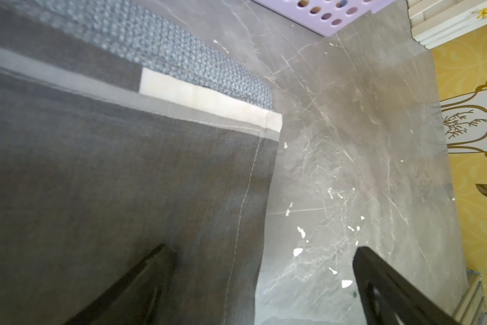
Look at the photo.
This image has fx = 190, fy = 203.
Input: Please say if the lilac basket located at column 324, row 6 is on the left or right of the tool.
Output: right
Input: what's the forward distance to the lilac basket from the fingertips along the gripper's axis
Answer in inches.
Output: 5.1
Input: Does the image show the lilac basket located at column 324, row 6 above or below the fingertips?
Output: above
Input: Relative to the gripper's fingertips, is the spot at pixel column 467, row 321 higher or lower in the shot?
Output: lower
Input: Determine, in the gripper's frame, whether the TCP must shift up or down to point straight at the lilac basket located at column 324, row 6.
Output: up
